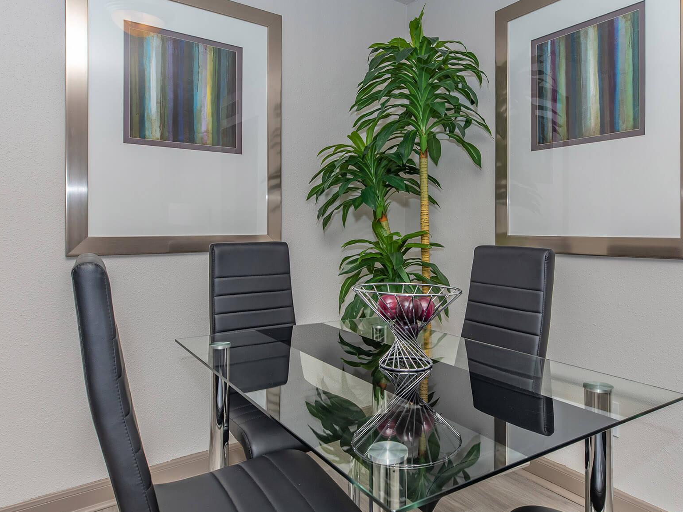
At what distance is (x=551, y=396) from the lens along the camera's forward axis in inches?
54.8

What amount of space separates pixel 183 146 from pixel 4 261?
0.88 meters

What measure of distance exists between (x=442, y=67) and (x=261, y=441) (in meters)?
1.91

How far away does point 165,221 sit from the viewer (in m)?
2.56

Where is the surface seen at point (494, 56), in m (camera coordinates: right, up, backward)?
(0.84, 1.09, -2.69)

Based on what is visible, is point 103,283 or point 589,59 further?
point 589,59

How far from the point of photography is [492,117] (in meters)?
2.74

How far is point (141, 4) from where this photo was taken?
2.44 metres

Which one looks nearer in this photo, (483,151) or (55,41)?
(55,41)

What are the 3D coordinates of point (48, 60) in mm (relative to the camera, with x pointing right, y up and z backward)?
(-1229, 834, -2251)

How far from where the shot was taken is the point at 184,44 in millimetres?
2546

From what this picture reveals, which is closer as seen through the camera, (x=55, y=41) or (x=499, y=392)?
(x=499, y=392)

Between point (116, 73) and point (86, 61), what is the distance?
0.40 feet

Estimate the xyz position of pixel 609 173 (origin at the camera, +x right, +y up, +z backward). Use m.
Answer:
(1.19, 0.37, -2.17)

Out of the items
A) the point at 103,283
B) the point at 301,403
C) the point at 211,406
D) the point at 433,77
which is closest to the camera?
the point at 103,283

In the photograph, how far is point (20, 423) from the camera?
7.46ft

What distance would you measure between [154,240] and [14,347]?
68 cm

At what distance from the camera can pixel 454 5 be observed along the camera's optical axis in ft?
9.73

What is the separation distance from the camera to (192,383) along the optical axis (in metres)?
2.66

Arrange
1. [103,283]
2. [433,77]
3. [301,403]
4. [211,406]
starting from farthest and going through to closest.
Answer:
1. [433,77]
2. [211,406]
3. [301,403]
4. [103,283]

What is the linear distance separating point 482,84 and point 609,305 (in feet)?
4.50

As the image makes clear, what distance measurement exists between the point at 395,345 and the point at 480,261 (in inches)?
27.1

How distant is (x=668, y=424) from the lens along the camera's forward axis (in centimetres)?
202
